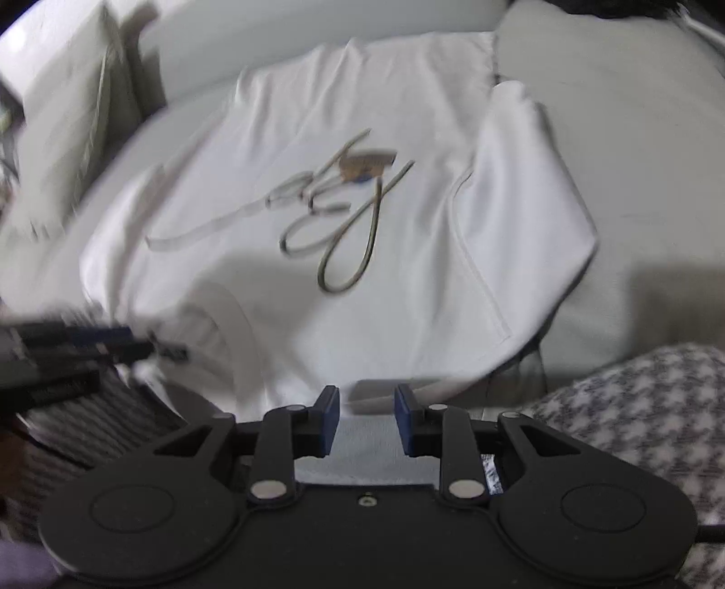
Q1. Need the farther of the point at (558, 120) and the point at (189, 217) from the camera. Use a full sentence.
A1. Comparing how far the point at (558, 120) and the point at (189, 217) are from the camera, the farther is the point at (189, 217).

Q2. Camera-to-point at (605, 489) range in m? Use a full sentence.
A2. Relative to the camera, the point at (605, 489) sits at a depth of 0.049 m.

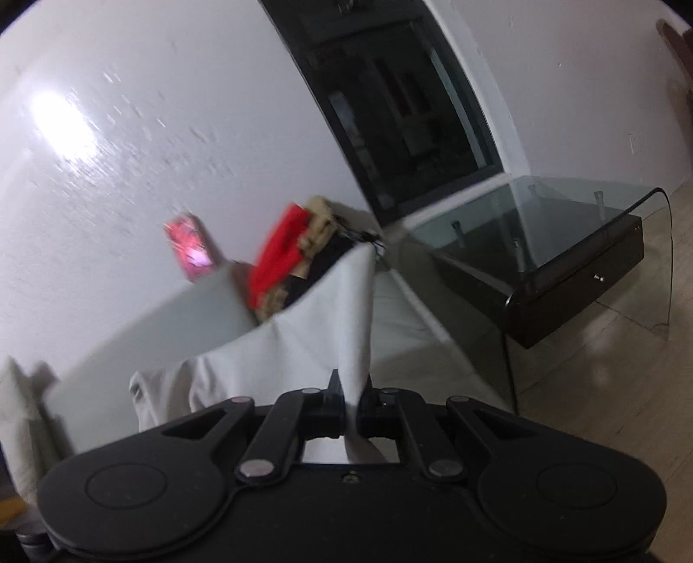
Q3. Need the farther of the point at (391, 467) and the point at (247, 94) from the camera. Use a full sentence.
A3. Comparing how far the point at (391, 467) and the point at (247, 94) are from the camera, the farther is the point at (247, 94).

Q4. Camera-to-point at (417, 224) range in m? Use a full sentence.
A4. Relative to the camera, the point at (417, 224) sits at a depth of 0.861 m.

